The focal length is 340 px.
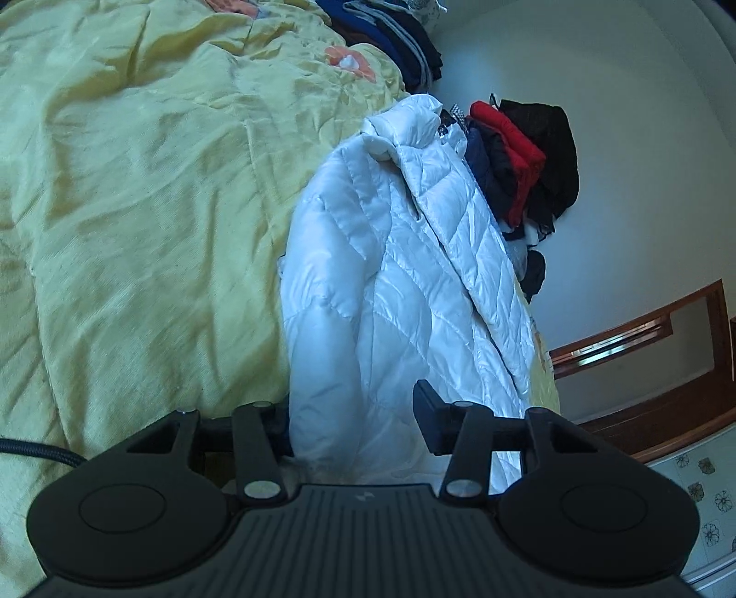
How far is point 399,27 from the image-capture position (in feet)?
1.746

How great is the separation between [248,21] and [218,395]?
0.336 meters

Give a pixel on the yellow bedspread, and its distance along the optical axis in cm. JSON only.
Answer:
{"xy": [147, 207], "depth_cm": 11.2}

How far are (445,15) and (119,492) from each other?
120.19 inches

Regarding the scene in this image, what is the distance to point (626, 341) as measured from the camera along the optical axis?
7.358 ft

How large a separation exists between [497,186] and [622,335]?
1.603 meters

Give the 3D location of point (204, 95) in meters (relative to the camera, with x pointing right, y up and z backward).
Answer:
(-0.092, 0.123, -0.159)

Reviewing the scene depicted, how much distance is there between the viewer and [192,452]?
72 mm

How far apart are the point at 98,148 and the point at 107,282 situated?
2.44 inches

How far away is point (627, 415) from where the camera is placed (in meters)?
2.113

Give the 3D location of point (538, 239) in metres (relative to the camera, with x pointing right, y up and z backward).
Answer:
(1.167, 0.438, -2.044)

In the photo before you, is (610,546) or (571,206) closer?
(610,546)

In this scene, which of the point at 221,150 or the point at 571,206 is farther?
the point at 571,206

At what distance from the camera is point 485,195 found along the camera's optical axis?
1626 mm

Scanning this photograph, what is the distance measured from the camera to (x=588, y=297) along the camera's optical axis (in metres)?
2.079

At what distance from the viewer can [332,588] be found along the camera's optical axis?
0.121ft

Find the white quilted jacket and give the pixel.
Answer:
(396, 285)

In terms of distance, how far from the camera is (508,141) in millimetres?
1566

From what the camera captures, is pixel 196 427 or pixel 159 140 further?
pixel 159 140
